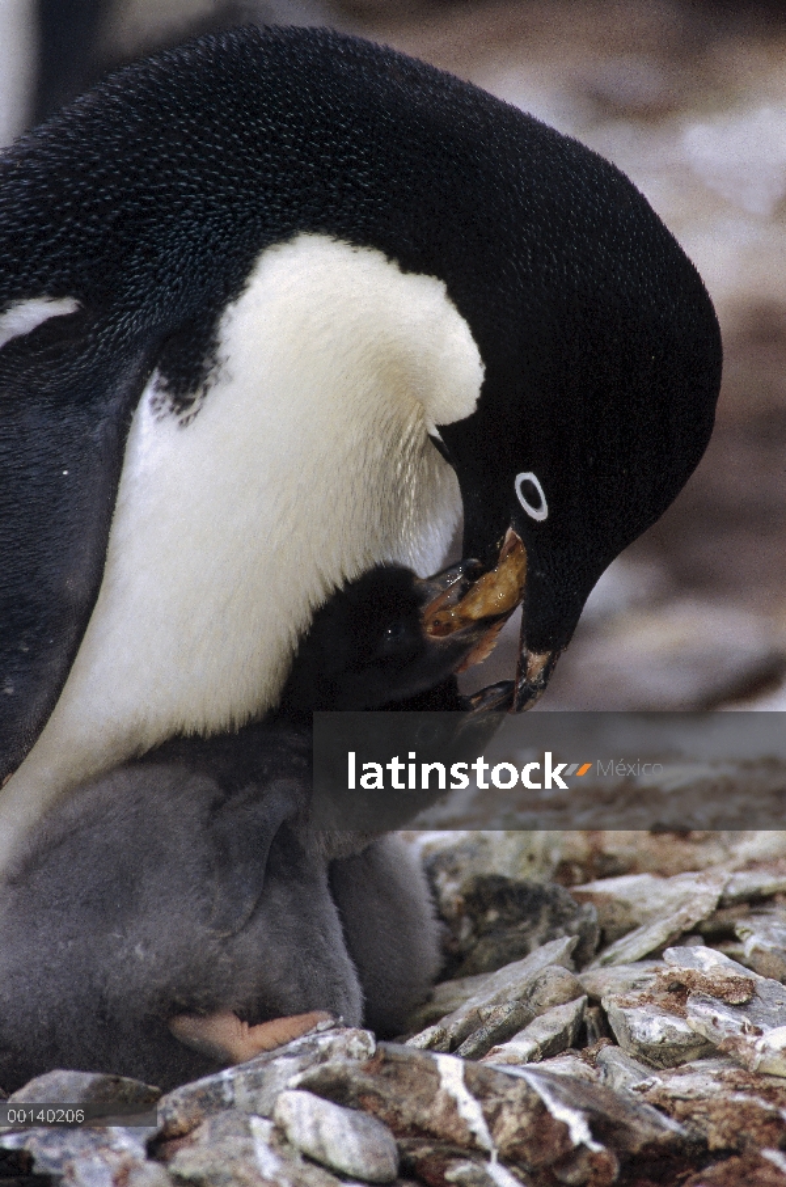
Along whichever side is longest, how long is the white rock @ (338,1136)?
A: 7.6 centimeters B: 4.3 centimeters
B
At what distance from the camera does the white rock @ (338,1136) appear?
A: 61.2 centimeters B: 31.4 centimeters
A
